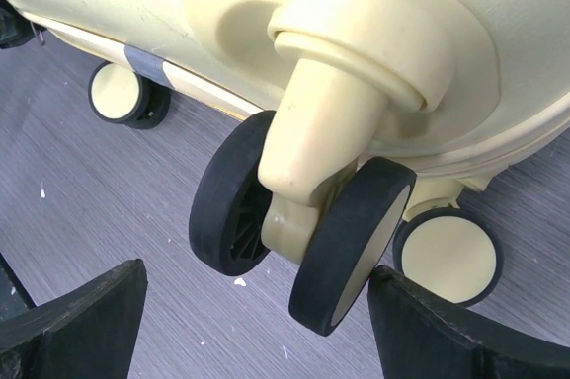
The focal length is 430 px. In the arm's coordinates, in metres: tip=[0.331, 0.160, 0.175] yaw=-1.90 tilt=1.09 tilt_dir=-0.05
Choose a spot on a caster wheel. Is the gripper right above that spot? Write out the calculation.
Caster wheel: pixel (348, 244)
Where the gripper would land: (368, 279)
Gap right in the image ≈ 0.041 m, ignoring height (the point only appears left of the landing spot because of the viewpoint)
Gap up in the image ≈ 0.006 m
Image right, in the arm's axes = (cos(yaw), sin(yaw)) = (cos(-1.90), sin(-1.90)) = (-0.323, -0.946)
Image up, in the arm's axes = (-sin(yaw), cos(yaw)) = (0.946, -0.323)
Move = gap right × image right + gap up × image up = 0.041 × (-0.323, -0.946) + 0.006 × (0.946, -0.323) = (-0.008, -0.041) m
Target = tip + move = (0.331, 0.160) + (-0.008, -0.041) = (0.323, 0.119) m
Distance to move = √((-0.008)² + (-0.041)²) = 0.042 m
Lined up (within 0.02 m)? 0.042 ≥ 0.02, so no
